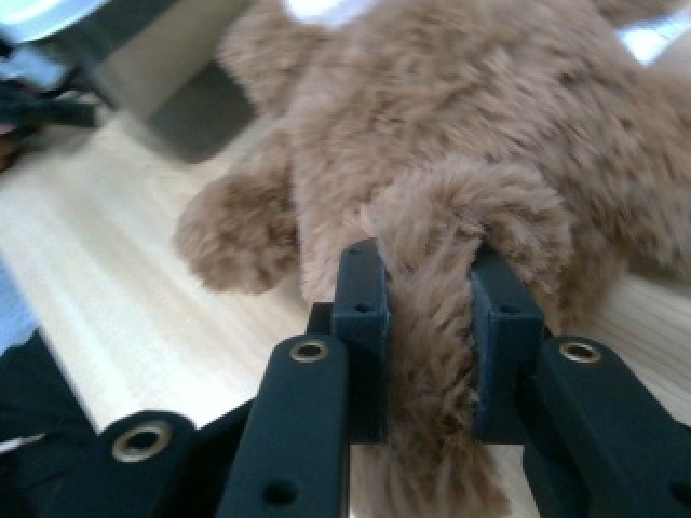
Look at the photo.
From the camera's viewpoint, the farther of point (46, 475) and point (234, 270) is point (46, 475).
Weighing point (415, 409) against point (664, 262) for camera distance, the nearer is point (415, 409).
For point (389, 137) versus point (404, 331), closer to the camera is point (404, 331).
Along the camera's viewing axis, point (210, 24) is 12.1 inches out.
Between point (389, 137) and point (404, 331), the distance is 3.6 inches.
